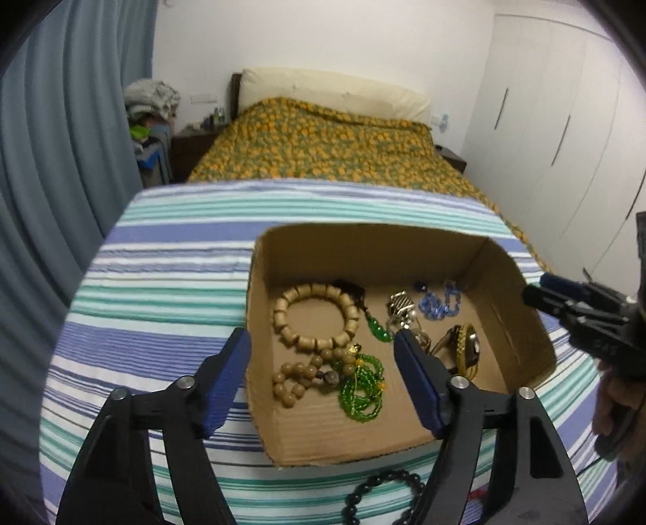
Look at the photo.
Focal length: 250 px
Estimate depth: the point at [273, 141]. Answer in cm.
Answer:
145.1 cm.
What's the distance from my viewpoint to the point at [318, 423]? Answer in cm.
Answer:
18.4 cm.
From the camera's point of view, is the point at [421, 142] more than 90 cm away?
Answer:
Yes.
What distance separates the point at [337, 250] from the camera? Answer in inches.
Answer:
9.9 in.
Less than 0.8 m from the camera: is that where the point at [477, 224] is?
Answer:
Yes.
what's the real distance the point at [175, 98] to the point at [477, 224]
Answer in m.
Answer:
2.274 m.
